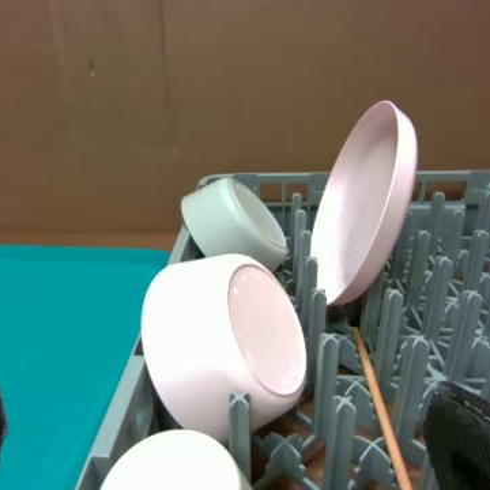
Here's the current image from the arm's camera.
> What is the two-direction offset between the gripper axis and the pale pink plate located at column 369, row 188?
14.4 centimetres right, 5.3 centimetres down
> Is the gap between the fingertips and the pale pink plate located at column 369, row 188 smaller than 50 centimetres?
yes
